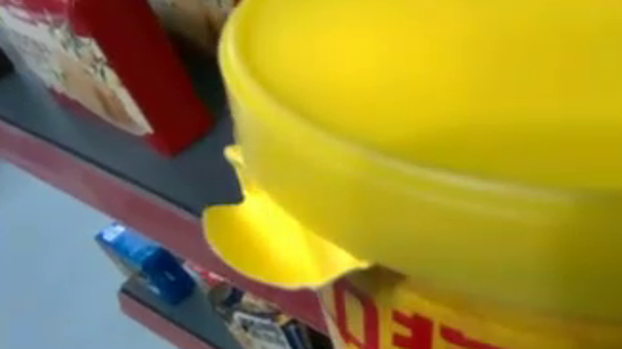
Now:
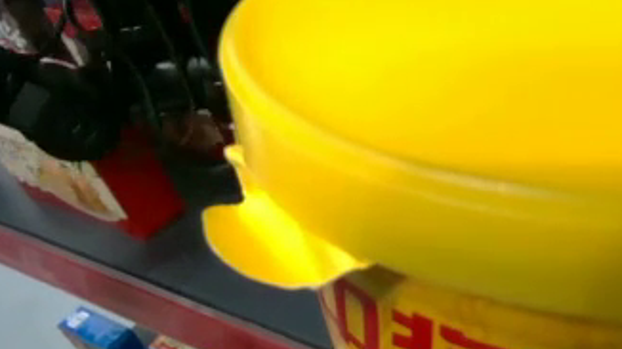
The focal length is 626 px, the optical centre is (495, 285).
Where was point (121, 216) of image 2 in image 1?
[147, 130]
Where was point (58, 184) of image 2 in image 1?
[83, 91]
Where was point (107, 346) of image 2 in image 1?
[142, 261]
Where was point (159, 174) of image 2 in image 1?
[187, 86]
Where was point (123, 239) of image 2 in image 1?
[150, 155]
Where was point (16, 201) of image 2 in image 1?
[47, 109]
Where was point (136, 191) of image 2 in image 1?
[160, 104]
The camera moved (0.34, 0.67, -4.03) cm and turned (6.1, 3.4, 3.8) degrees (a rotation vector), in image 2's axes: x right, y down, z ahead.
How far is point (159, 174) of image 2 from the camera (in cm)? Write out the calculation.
Match in image 1: (187, 86)
Lens distortion: small
Corrected for the turn = (187, 86) rotated by (-6.1, -3.4, -3.8) degrees = (138, 174)
Parallax in x = 138 - 159 = -21 px
Pixels from centre = 138 - 495 = -357 px
Depth = (focal length × move right - pixels from centre × move ahead) / parallax = (626 × 0.34 - (-357) × (-4.03)) / (-21) = (212.84 - 1438.71) / (-21) = -1225.87 / (-21) = 58.4 cm
